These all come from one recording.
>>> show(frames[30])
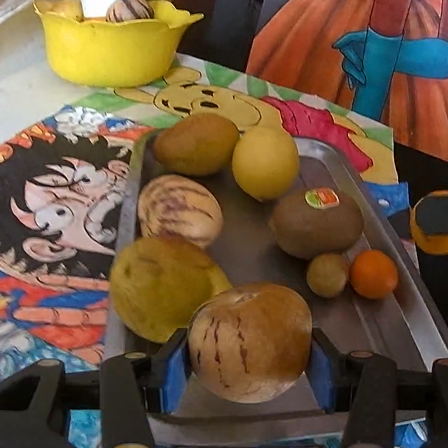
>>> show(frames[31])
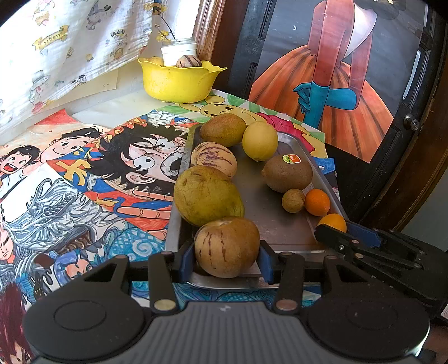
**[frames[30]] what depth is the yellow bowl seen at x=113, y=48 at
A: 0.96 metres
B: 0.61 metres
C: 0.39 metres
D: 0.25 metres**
C

